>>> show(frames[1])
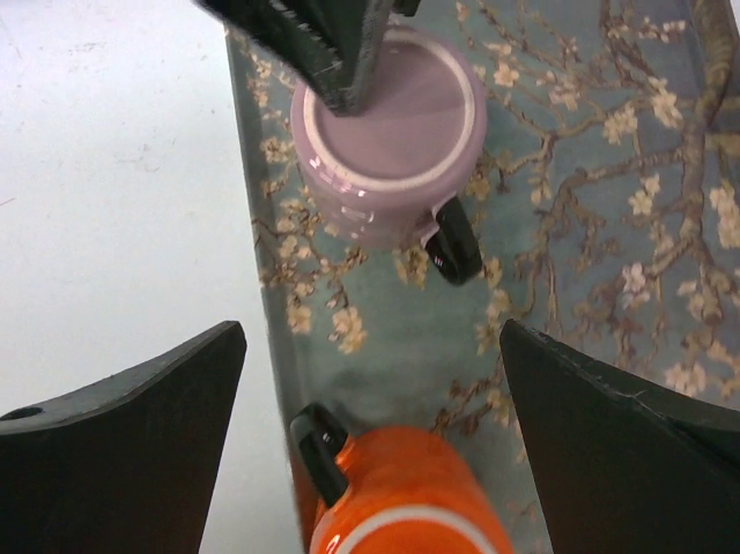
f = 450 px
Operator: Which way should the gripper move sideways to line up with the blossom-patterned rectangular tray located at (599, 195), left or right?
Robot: right
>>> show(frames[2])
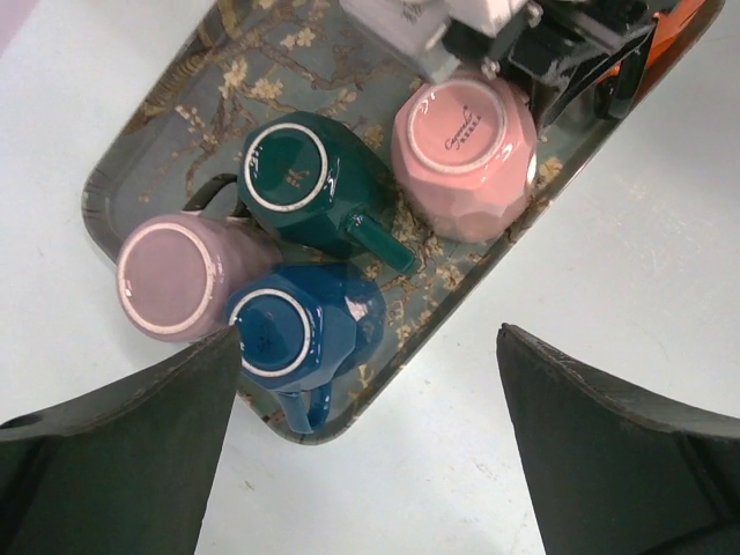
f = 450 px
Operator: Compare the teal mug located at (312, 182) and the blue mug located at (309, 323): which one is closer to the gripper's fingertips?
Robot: the blue mug
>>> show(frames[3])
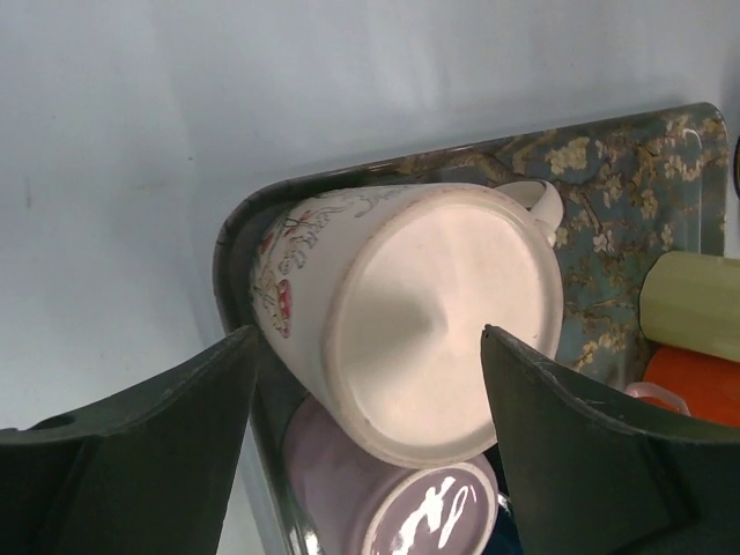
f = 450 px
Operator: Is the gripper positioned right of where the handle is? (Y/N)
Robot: N
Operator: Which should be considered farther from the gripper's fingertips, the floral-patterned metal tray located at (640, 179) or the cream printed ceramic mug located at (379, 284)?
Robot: the floral-patterned metal tray
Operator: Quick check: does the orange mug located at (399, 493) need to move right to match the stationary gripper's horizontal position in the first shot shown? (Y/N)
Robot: N
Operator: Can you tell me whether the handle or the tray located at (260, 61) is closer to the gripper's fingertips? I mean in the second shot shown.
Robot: the handle
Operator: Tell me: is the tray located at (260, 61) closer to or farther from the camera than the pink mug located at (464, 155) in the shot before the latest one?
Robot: farther
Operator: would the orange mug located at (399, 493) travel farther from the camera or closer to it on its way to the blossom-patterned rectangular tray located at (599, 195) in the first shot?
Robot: farther
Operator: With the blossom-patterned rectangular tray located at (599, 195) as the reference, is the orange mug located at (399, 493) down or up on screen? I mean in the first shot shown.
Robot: down
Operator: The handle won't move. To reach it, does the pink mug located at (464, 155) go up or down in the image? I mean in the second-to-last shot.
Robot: down
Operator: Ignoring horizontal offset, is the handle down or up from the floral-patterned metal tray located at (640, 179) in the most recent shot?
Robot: down
